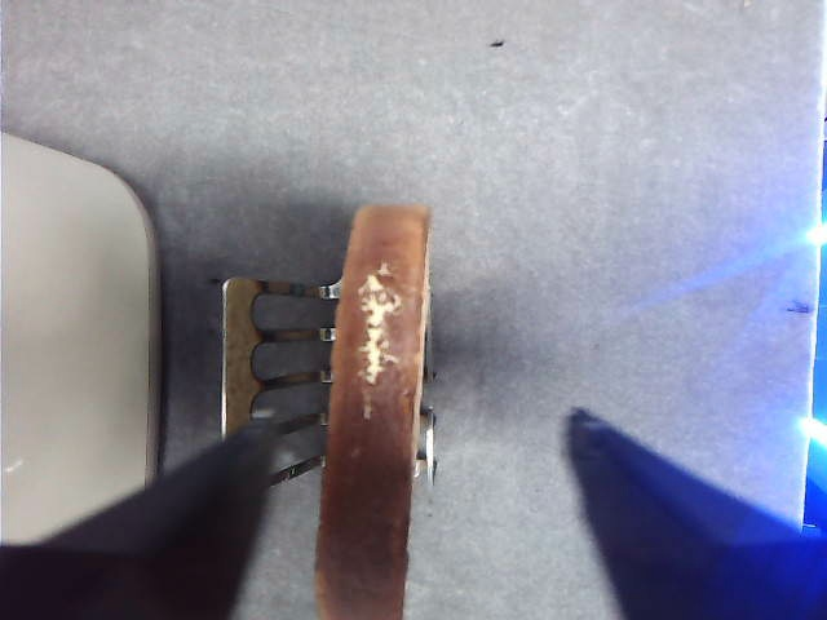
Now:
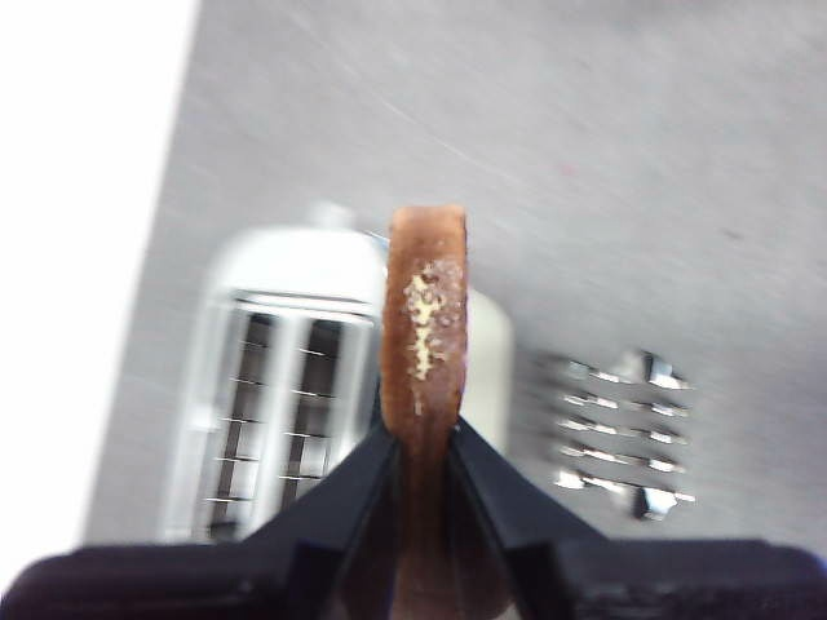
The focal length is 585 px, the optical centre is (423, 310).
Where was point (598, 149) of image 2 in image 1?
out of view
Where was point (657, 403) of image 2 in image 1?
hidden
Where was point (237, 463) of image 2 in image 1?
out of view
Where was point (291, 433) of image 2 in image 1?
out of view
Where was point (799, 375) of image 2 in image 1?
[593, 263]
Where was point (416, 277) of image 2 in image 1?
moved
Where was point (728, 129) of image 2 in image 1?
out of view
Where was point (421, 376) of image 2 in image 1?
moved
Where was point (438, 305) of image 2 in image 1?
moved
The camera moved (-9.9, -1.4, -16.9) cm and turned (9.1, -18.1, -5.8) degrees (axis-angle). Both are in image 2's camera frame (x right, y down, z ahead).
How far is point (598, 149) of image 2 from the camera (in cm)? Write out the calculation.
In image 1: out of view, so can't triangulate
Depth by eye ≈ 46.9 cm
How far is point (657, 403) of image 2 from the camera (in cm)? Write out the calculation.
In image 1: hidden, so can't triangulate
Depth by eye ≈ 41.4 cm
